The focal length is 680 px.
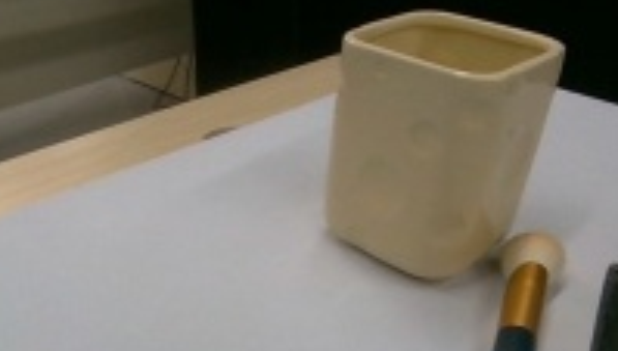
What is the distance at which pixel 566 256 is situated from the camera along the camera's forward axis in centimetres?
38.1

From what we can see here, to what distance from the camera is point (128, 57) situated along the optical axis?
5.606ft

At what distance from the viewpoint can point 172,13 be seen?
1.772 metres

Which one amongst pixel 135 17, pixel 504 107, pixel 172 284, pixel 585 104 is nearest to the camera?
pixel 504 107

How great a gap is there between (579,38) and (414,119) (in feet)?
2.415

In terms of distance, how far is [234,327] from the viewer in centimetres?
30.0

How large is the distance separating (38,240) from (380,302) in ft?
0.591

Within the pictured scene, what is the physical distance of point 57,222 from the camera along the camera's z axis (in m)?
0.360

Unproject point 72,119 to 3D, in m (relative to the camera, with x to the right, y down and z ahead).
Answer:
(-0.598, -0.144, 1.662)

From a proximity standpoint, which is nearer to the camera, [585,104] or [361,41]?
[361,41]

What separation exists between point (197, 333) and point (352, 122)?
0.123m

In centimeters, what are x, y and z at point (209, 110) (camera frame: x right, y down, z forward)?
(-8.5, -5.4, 57.0)

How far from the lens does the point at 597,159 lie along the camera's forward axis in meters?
0.489

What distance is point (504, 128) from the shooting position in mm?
308

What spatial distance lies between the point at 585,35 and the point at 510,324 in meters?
0.746

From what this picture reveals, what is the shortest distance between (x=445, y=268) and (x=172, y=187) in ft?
0.551

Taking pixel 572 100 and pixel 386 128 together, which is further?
pixel 572 100

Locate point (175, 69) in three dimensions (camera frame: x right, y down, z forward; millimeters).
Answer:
(-369, -286, 1845)

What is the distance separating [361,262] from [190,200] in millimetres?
108

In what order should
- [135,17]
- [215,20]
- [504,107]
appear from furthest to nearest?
[135,17] > [215,20] > [504,107]

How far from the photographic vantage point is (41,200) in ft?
1.242

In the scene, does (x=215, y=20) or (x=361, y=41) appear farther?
(x=215, y=20)

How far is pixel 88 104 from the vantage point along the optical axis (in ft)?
5.515
